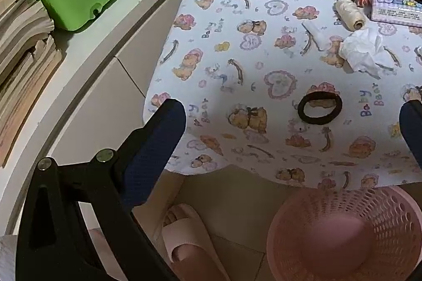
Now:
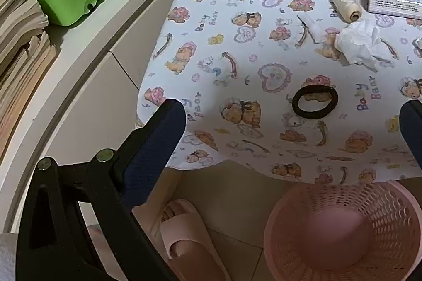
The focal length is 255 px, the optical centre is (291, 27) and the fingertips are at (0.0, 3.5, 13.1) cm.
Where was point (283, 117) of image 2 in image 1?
[289, 123]
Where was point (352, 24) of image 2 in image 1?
[355, 32]
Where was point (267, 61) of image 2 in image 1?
[273, 68]
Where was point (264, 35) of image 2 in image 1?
[270, 43]
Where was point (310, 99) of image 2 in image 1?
[315, 106]
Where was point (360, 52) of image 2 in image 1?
[363, 60]
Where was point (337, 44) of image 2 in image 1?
[341, 52]
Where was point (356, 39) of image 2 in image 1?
[359, 48]
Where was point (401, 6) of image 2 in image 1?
[403, 14]
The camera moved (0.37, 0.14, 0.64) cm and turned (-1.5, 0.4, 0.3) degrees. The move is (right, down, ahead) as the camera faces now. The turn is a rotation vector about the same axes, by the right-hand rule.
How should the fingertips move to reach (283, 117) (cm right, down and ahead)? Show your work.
In image 1: (289, 123)
Lens distortion: small
With the camera's turn undone = (289, 123) rotated by (1.5, -0.4, -0.3) degrees = (288, 115)
Shift in x = 288 - 283 = 5 px, too small to triangulate
Estimated depth ≈ 20.9 cm
Right of the camera ≈ -0.7 cm
Down from the camera ≈ 7.8 cm
From the fingertips = (right, down, depth) - fingertips = (-0.7, 7.8, 20.9) - (0.0, 3.5, 13.1) = (-0.7, 4.3, 7.8) cm
If I closed now, would that point be between the fingertips? no
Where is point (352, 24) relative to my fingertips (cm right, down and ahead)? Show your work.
In image 1: (355, 32)
Lens distortion: small
With the camera's turn undone = (355, 32) rotated by (1.5, -0.4, -0.3) degrees = (353, 25)
Shift in x = 353 - 352 = 1 px, too small to triangulate
Estimated depth ≈ 28.1 cm
Right of the camera = (x - centre x) * depth / focal length = (352 - 291) * 28.1 / 255 = 6.7 cm
Down from the camera = (y - centre y) * depth / focal length = (24 - 27) * 28.1 / 255 = -0.3 cm
From the fingertips = (right, down, depth) - fingertips = (6.7, -0.3, 28.1) - (0.0, 3.5, 13.1) = (6.7, -3.8, 15.0) cm
If I closed now, would that point be between the fingertips? no
